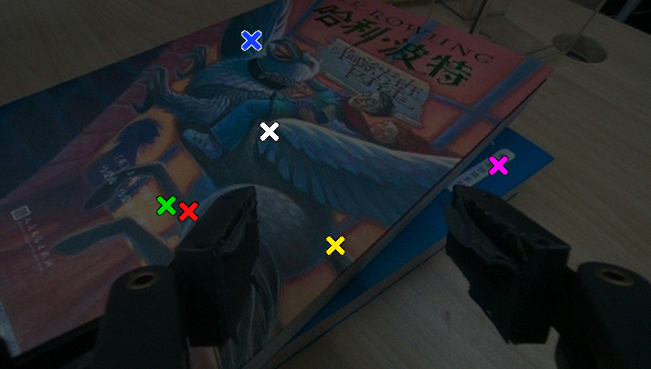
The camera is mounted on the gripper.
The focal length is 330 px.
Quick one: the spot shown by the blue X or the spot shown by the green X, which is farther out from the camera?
spot shown by the blue X
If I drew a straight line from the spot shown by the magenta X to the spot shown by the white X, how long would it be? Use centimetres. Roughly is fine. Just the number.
12
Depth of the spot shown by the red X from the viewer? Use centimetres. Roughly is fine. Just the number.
13
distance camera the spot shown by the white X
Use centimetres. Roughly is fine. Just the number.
15
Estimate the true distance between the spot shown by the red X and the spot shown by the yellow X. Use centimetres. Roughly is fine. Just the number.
6
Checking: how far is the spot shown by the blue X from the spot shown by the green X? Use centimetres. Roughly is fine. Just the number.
12
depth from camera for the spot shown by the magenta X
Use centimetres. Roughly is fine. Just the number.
17
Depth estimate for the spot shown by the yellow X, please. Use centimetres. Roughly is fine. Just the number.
12
